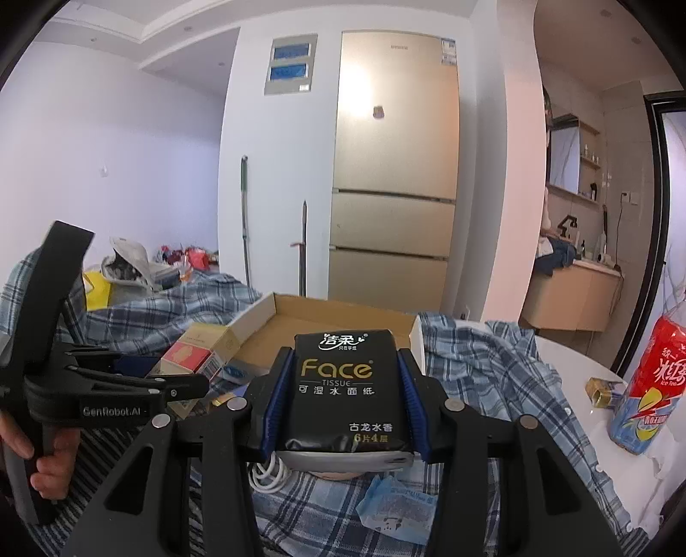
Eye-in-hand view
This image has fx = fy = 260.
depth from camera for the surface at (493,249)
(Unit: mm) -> 1127
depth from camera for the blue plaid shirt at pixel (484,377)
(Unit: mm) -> 305
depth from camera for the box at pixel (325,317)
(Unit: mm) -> 421
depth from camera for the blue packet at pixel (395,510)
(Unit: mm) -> 127
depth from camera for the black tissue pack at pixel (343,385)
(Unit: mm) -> 94
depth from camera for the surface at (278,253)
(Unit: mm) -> 1733
